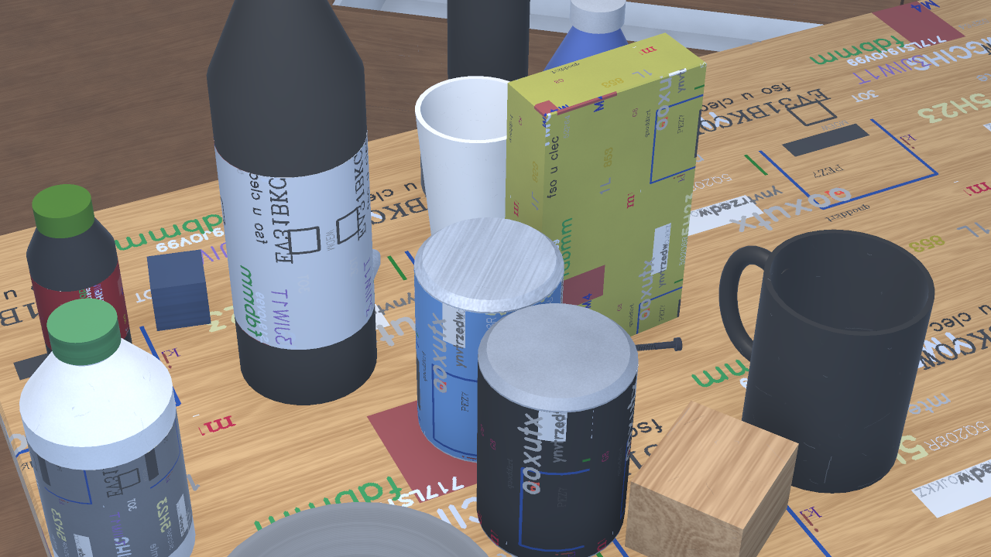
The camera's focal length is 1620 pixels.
1. I'm checking: the block near <178, 290> further than 1300 millimetres from the camera? Reply YES or NO.
NO
2. Does the gap between the lens and the bottle near <106, 442> exceed 1200 millimetres? Reply YES or NO.
NO
3. Of point <449, 220> and the can near <554, 430>, which sits deeper in the scene?
point <449, 220>
4. camera to the box near <611, 173> longer than camera to point <172, 28>? Reply YES or NO.
NO
5. What's the camera's distance to point <263, 556>? Roughly is fine. Spell it out.
seven hundred sixty-six millimetres
6. What's the extra depth of point <755, 152> beyond point <661, 177>? Roughly is fine. Spell it out.
two hundred nine millimetres
7. So how far is the can near <554, 430> from point <661, 177>? Roughly is fine. Spell it out.
one hundred eighty-nine millimetres
